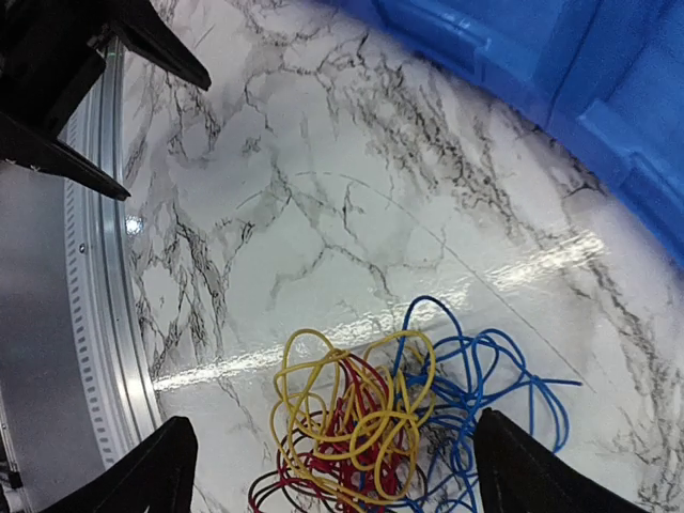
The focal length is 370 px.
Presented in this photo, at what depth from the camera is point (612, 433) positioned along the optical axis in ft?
0.448

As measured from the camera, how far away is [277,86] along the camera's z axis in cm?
24.4

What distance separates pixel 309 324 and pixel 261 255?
0.177ft

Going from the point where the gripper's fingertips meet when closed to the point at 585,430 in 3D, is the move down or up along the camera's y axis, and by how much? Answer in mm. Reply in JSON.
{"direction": "down", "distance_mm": 39}

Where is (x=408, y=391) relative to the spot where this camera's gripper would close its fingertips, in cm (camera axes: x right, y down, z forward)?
(3.8, 2.0, 8.8)

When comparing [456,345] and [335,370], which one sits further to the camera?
[335,370]

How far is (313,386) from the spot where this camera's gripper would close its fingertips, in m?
0.115

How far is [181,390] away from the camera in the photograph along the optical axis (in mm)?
245

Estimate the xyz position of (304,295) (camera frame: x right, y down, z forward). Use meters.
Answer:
(-0.017, 0.024, 0.215)

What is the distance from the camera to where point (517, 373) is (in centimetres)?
16.3

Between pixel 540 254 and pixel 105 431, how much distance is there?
39.0 cm

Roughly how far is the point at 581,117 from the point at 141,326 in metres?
0.319

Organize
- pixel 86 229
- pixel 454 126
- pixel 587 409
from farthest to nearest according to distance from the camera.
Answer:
pixel 86 229 → pixel 454 126 → pixel 587 409

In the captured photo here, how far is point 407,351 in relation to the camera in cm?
18.7

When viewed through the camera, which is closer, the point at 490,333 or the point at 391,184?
the point at 490,333

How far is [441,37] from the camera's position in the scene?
0.154m

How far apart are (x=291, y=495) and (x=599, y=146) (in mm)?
253

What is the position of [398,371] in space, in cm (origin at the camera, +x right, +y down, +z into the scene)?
(3.3, 5.9, 17.7)

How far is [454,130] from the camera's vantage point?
0.191 meters

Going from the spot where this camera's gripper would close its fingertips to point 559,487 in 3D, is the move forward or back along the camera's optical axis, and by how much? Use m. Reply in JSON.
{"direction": "back", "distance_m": 0.040}

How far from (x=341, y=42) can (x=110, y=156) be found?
0.262 m

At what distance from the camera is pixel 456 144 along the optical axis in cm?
19.0

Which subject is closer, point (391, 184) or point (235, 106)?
point (391, 184)

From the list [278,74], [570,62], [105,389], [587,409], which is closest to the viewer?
[570,62]

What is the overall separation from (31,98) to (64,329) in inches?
12.01

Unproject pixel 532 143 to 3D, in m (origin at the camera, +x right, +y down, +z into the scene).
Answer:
(0.107, -0.059, 0.173)

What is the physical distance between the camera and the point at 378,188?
205 mm
